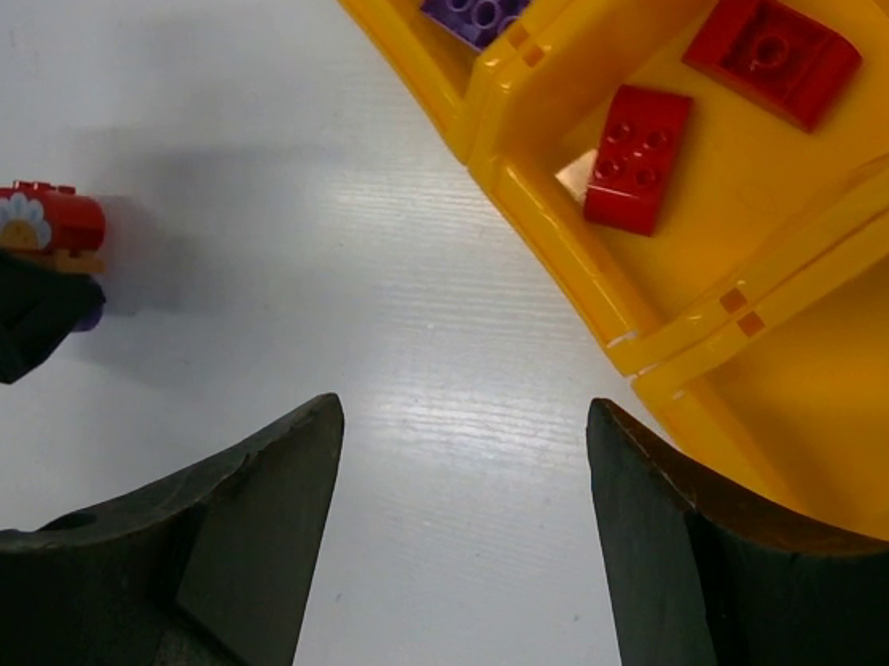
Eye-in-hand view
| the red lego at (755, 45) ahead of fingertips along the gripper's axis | 0.164m |
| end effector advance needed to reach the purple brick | 0.217m |
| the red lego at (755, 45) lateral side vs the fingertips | right |
